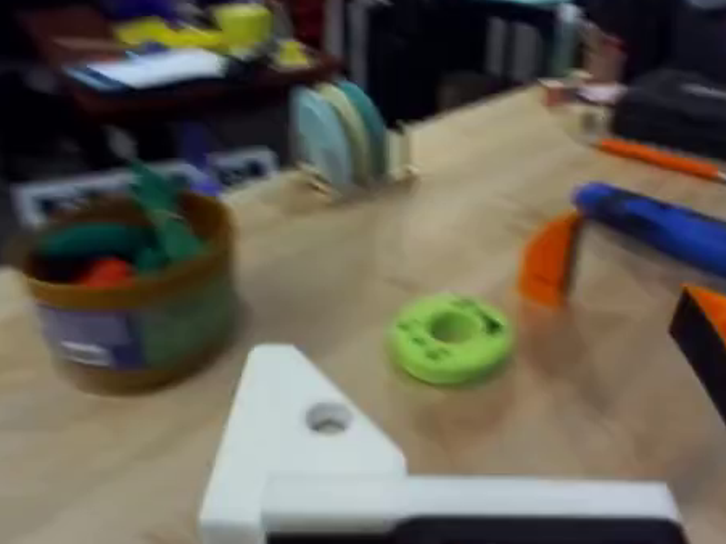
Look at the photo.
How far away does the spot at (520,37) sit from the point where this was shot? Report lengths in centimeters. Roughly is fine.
257 cm
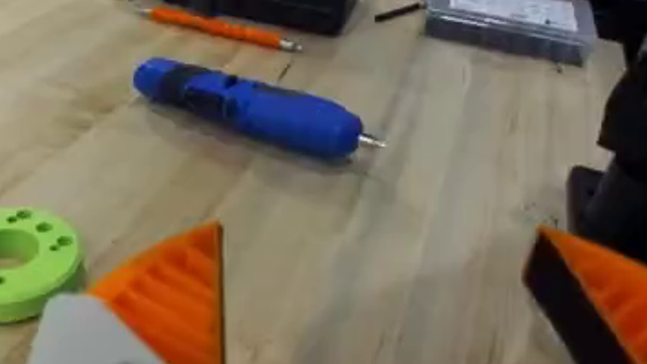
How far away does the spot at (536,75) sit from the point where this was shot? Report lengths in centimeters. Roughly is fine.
80 cm
